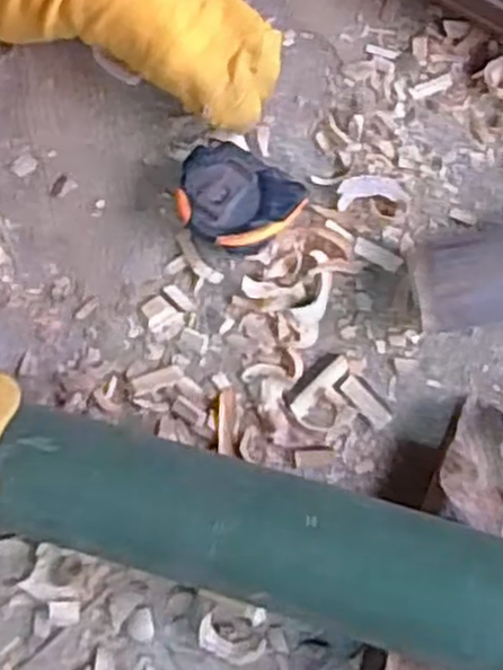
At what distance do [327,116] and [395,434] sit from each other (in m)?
0.200

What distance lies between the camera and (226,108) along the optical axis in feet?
1.588

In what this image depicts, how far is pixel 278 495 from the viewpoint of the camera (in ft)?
1.424

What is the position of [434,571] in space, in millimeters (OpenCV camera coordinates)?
(87, 109, 411)

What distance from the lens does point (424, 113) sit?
51.6 centimetres

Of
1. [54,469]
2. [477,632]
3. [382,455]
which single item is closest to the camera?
[477,632]

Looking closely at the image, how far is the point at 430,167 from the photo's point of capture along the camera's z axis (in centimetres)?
51.2

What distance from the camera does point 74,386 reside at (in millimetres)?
518

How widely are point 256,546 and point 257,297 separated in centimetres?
14.9

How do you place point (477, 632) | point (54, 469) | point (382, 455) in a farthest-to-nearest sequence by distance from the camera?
1. point (382, 455)
2. point (54, 469)
3. point (477, 632)

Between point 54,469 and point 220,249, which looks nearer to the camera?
point 54,469

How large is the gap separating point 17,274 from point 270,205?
6.30 inches

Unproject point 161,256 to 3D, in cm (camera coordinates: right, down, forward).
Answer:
(-5.3, -4.9, 52.2)

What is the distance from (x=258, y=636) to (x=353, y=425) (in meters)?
0.123

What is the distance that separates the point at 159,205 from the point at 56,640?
0.247m

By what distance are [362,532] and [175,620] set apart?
14.0cm

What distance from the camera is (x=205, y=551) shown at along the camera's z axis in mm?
429

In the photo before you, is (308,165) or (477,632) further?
(308,165)

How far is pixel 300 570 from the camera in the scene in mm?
418

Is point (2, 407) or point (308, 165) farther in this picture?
point (308, 165)

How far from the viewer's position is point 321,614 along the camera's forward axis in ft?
1.384

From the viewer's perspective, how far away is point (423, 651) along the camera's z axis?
0.417m

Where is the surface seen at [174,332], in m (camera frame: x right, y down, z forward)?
(-0.044, -0.004, 0.518)
